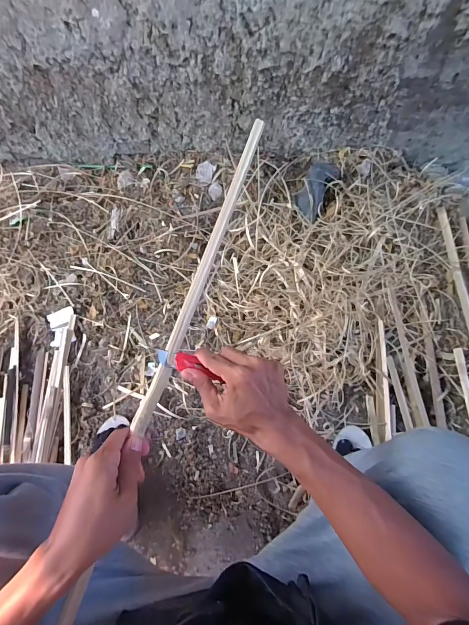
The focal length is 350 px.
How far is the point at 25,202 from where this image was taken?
1.048 metres

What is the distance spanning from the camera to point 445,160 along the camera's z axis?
1.191 metres

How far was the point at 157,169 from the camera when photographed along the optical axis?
110.1 centimetres

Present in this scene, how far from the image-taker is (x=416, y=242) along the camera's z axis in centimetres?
102.4

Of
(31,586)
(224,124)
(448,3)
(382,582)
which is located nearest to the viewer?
(31,586)

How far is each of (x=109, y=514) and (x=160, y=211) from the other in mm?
893

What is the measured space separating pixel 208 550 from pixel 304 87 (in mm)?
1154

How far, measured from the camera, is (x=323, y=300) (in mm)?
951

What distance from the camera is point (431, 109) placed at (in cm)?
102.6

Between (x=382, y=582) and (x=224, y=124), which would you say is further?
(x=224, y=124)

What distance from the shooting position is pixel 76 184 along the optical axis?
1.109m

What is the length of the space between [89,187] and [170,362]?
3.002 feet

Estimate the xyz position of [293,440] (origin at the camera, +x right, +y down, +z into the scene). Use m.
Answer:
(0.066, 0.144, 0.393)

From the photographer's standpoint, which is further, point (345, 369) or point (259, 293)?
point (259, 293)

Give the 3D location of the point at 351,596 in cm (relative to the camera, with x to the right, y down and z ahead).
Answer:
(13.2, 32.1, 39.6)

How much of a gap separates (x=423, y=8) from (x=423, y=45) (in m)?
0.087

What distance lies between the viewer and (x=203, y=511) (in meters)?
0.776

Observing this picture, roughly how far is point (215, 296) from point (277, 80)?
1.940 feet

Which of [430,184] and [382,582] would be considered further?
[430,184]

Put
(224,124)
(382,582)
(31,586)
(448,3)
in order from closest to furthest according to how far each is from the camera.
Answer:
(31,586) < (382,582) < (448,3) < (224,124)

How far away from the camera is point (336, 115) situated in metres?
1.021

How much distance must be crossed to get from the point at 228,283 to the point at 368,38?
2.261ft

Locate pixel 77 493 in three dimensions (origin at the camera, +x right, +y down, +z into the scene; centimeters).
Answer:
(-14.8, 17.0, 32.9)
